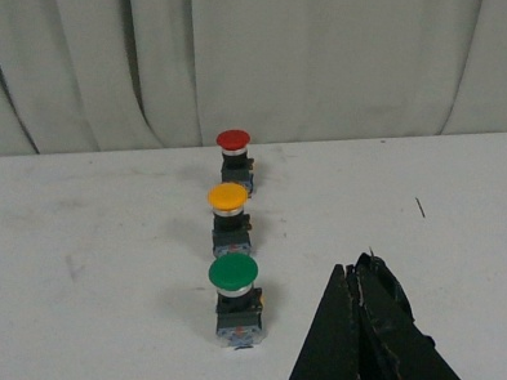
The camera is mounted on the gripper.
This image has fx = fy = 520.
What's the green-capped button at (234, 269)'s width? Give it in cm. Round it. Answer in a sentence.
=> The real-world width of the green-capped button at (234, 269) is close to 4 centimetres.
